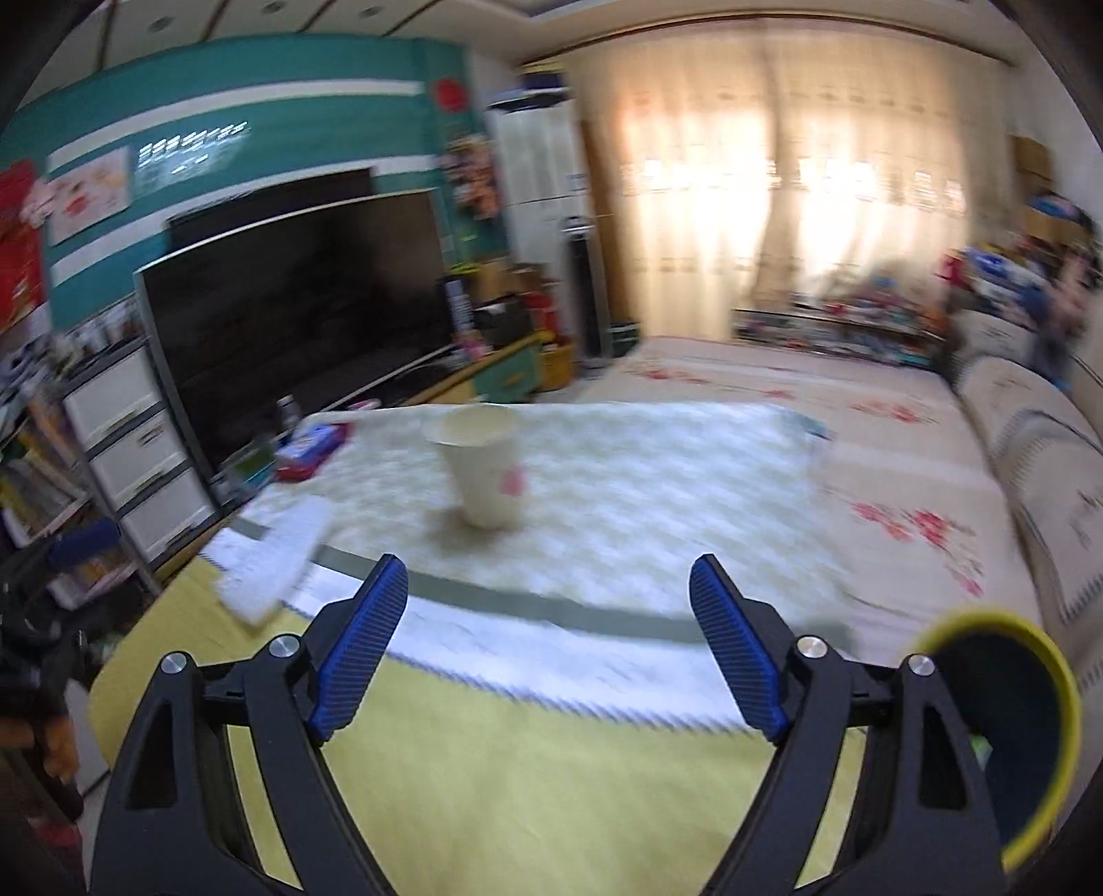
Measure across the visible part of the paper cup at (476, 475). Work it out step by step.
Real size ≈ 9.9 cm
Edge pixels: (471, 405), (481, 527)
Size in pixels = √((481 - 471)² + (527 - 405)²) = 122 px
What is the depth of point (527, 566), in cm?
29.6
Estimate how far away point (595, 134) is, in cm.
224.8
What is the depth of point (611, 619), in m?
0.245
